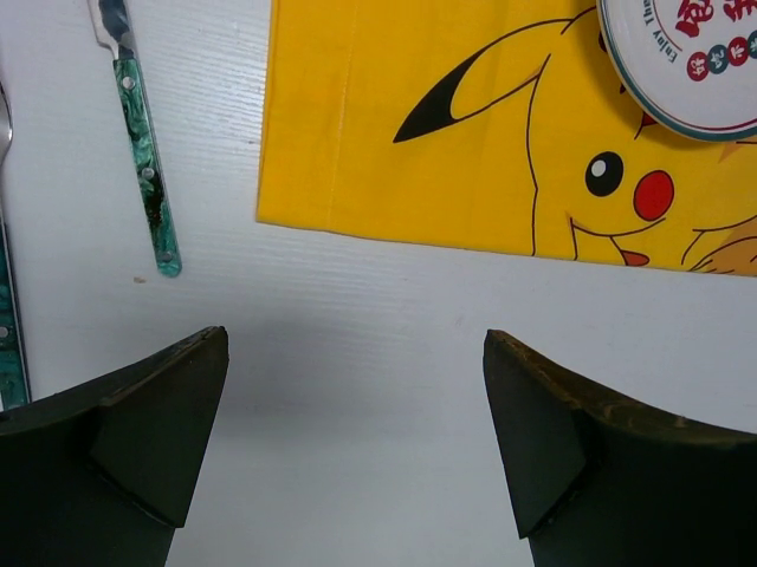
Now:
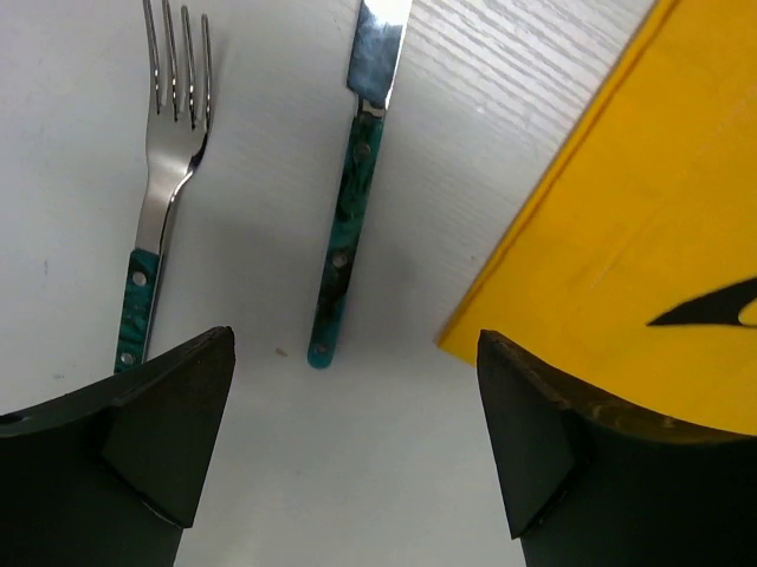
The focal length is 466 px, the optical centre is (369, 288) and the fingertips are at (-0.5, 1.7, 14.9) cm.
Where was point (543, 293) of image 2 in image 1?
[311, 145]
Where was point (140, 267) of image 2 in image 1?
out of view
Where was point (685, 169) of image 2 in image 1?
[353, 24]
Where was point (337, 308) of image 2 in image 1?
[163, 213]
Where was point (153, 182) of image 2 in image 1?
out of view
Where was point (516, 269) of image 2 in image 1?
[282, 134]
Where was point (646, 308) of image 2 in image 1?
[387, 130]
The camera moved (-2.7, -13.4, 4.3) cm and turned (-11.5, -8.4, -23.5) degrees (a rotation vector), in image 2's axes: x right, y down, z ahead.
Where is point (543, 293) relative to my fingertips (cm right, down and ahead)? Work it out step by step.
Same point in image 1: (311, 145)
Lens distortion: small
With the camera's turn undone = (311, 145) rotated by (11.5, 8.4, 23.5) degrees = (463, 38)
Disparity in y = 38 - 293 = -255 px
Pixels from centre = 38 - 288 = -250 px
Depth = (focal length * move down - pixels from centre * move ahead) / disparity = (466 * (-13.4) - (-250) * 4.3) / (-255) = (-6244.4 - (-1075)) / (-255) = -5169.4 / (-255) = 20.3 cm
Right of the camera = (x - centre x) * depth / focal length = (543 - 369) * 20.3 / 466 = 7.6 cm
Down from the camera = (y - centre y) * depth / focal length = (293 - 288) * 20.3 / 466 = 0.2 cm
Offset = (right, down, depth) - fingertips = (7.6, 0.2, 20.3) - (-0.5, 1.7, 14.9) = (8.1, -1.5, 5.4) cm
If I closed now, would that point be between the fingertips? no
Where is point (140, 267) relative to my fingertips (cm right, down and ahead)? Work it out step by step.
Same point in image 1: out of view, so can't triangulate
Estimated depth ≈ 20.1 cm
Right of the camera = (x - centre x) * depth / focal length = (140 - 369) * 20.1 / 466 = -9.9 cm
Down from the camera = (y - centre y) * depth / focal length = (267 - 288) * 20.1 / 466 = -0.9 cm
Offset = (right, down, depth) - fingertips = (-9.9, -0.9, 20.1) - (-0.5, 1.7, 14.9) = (-9.4, -2.6, 5.2) cm
If I closed now, would that point be between the fingertips? no
